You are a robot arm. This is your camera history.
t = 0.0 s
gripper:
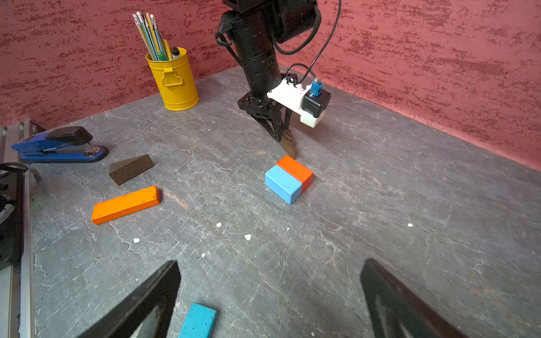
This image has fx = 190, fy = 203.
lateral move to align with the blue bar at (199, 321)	Left: 7.2 cm
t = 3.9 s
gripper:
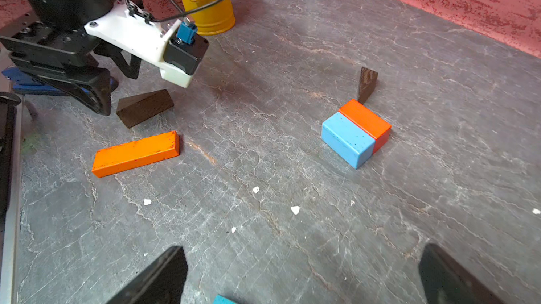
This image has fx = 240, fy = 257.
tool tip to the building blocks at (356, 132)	19.8 cm
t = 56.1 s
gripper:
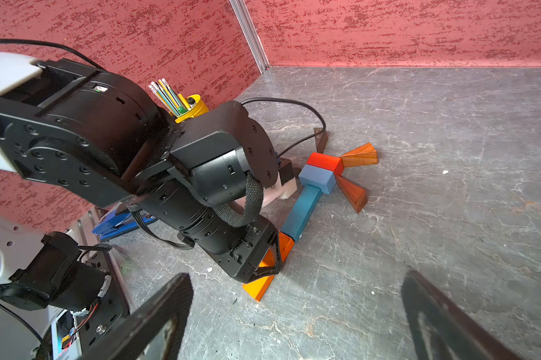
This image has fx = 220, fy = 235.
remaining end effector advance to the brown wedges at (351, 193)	21.5 cm
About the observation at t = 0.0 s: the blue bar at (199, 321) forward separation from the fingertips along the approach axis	4.6 cm
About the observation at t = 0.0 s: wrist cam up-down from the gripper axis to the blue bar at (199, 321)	Down: 13.8 cm
